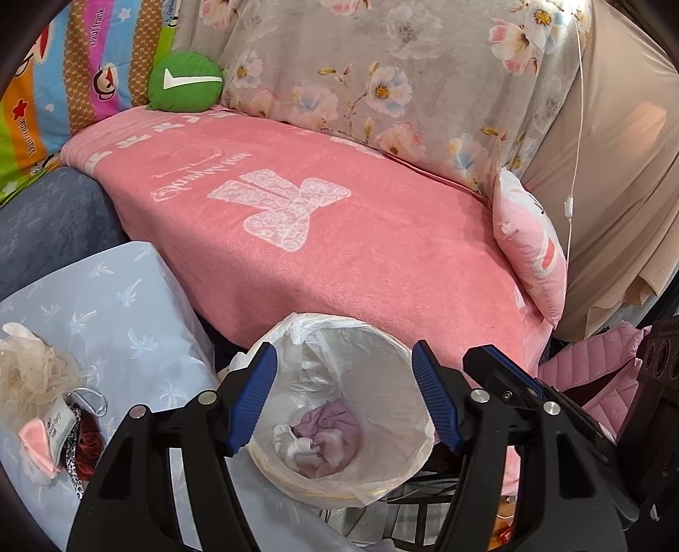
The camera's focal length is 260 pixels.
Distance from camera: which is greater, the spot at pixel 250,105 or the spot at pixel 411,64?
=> The spot at pixel 250,105
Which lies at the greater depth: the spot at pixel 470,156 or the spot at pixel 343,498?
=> The spot at pixel 470,156
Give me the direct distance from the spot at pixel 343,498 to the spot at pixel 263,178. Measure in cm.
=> Approximately 56.1 cm
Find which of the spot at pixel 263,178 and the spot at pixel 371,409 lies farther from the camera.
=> The spot at pixel 263,178
